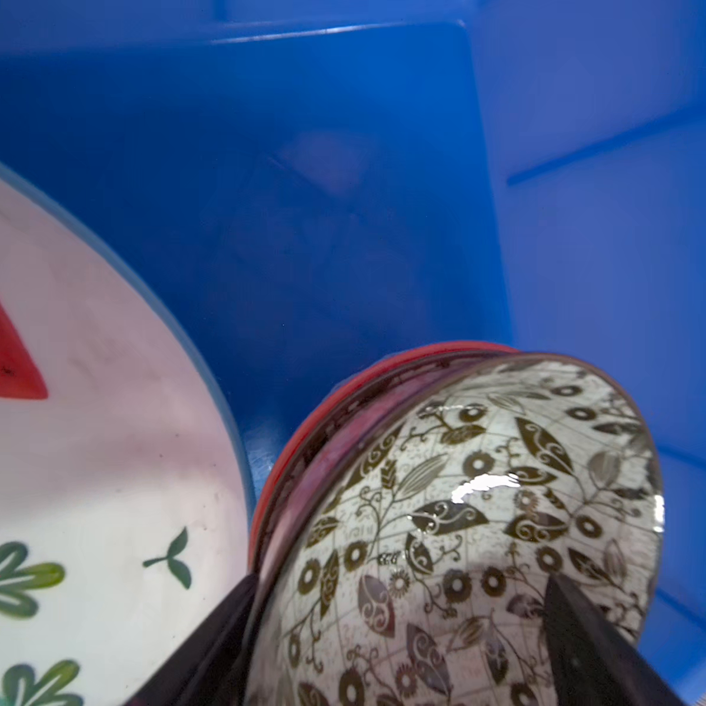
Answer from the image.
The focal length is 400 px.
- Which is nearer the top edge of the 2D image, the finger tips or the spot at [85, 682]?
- The finger tips
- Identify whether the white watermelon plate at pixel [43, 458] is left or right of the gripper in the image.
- Left
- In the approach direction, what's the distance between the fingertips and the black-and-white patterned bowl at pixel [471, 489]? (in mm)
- 38 mm
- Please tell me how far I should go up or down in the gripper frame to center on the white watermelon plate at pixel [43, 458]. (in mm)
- Up 22 mm
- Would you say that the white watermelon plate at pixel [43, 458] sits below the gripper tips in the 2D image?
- No
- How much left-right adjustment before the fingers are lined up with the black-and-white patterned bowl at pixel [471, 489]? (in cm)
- Right 2.2 cm
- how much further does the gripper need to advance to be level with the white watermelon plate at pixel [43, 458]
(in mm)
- 23 mm
